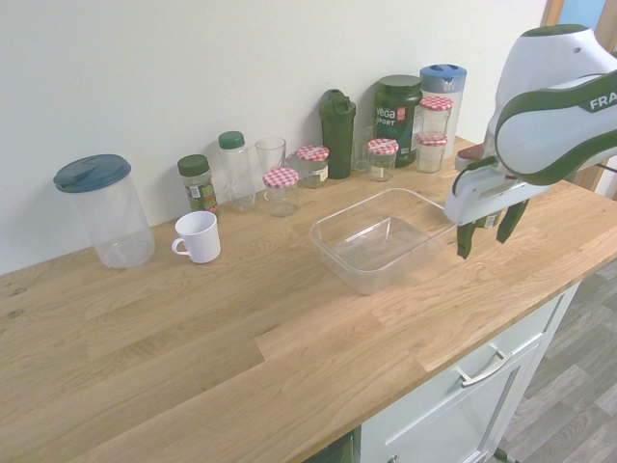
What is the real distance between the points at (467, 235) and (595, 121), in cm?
29.0
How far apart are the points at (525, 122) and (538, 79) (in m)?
0.107
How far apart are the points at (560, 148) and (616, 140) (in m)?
0.042
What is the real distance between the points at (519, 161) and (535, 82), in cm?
12.2
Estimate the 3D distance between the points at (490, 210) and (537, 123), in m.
0.221
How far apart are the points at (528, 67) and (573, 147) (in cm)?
14.5
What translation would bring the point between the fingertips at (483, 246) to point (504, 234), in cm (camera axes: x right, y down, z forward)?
3.7, -2.0, 0.0
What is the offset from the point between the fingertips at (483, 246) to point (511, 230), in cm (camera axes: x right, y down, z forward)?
4.2, -2.9, -1.3
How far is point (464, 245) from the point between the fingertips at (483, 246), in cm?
5.8
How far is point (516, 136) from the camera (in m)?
0.388
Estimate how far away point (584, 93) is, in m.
0.334
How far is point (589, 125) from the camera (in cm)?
33.7
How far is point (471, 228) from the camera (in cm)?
58.8
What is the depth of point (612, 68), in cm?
39.6
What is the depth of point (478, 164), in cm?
51.9
